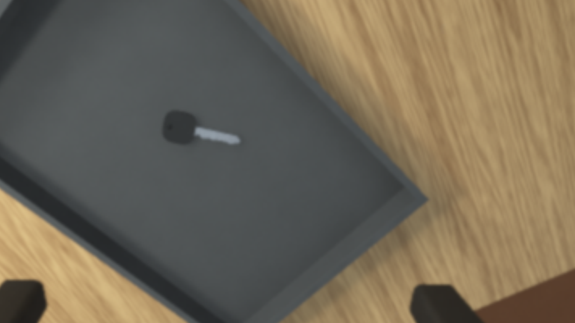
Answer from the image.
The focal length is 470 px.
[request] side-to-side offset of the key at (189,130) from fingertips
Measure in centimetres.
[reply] Close to 3.1 centimetres left.
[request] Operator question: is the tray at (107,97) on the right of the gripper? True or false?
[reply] False.
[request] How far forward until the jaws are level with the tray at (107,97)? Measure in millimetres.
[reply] The tray at (107,97) is 251 millimetres ahead.
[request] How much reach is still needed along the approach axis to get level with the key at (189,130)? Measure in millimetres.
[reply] About 250 millimetres along the axis.
